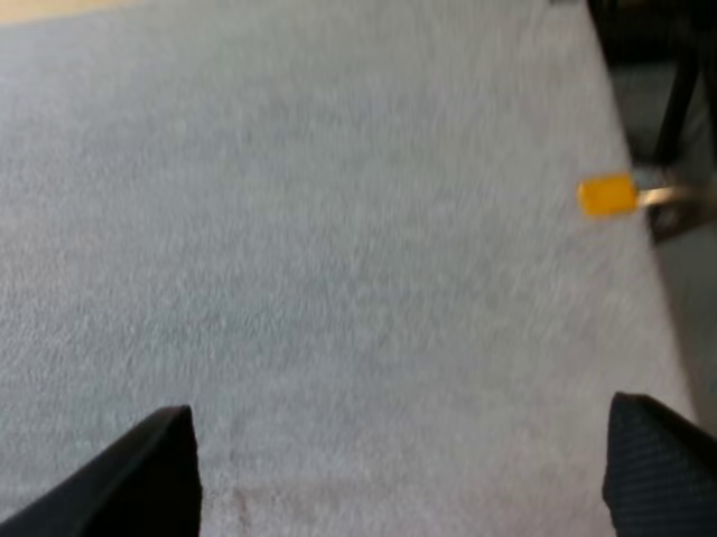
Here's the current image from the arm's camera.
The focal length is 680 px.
The spot at column 523, row 411 lies at roughly 35.3cm from the camera.
The real-world distance between the spot at column 252, row 308 and the spot at column 523, row 411 is approximately 16.8cm.
The spot at column 252, row 308 sits 41.1cm from the camera.
In the real scene, the spot at column 580, row 264 and the spot at column 346, row 384 are separated by 14.7cm, point to point.
The spot at column 346, row 384 is at a depth of 37.9cm.
Out of the spot at column 368, row 357 and the spot at column 486, row 112, the one further from the camera is the spot at column 486, row 112.
The spot at column 112, row 366 is at a depth of 40.6cm.
Taking depth into account, the spot at column 368, row 357 and the spot at column 486, row 112 are 18.5cm apart.
